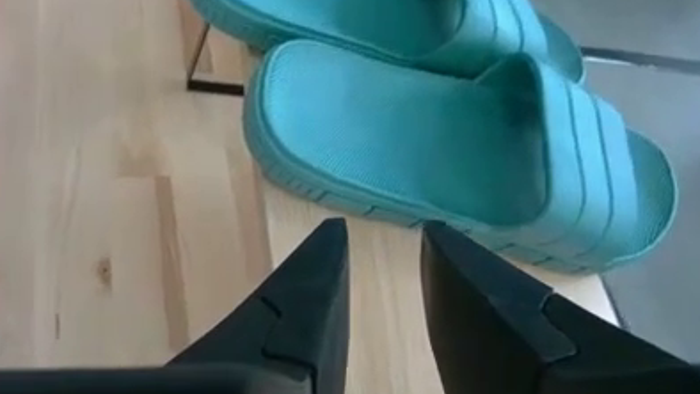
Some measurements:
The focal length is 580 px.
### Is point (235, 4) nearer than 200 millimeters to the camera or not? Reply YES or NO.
NO

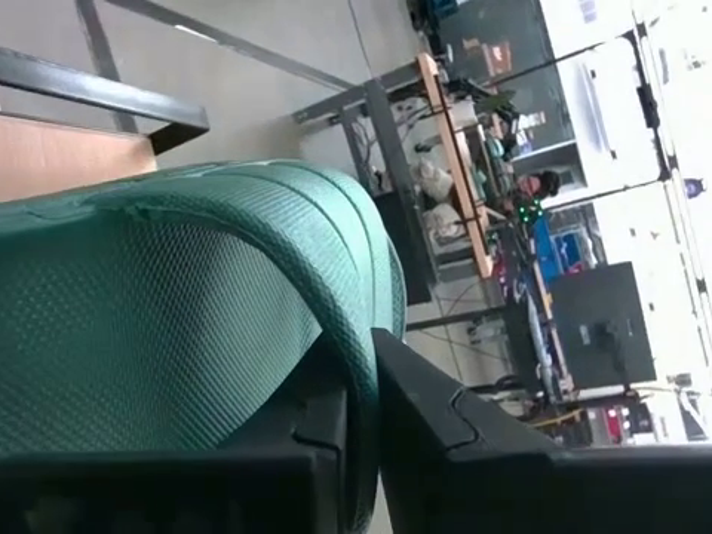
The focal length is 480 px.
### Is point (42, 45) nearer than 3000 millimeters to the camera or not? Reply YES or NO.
YES

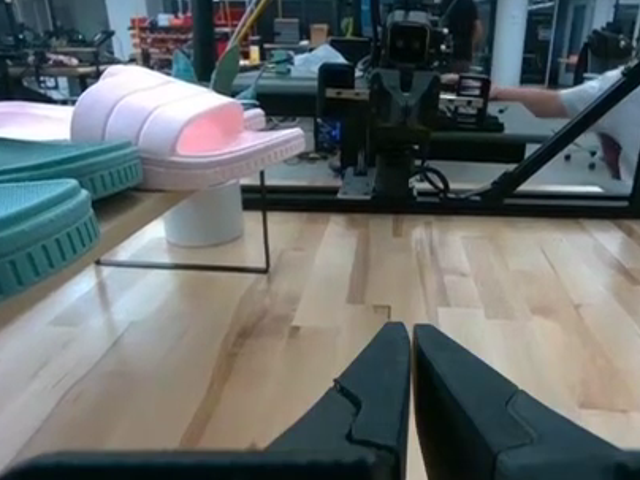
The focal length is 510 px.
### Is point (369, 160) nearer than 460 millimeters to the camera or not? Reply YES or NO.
NO

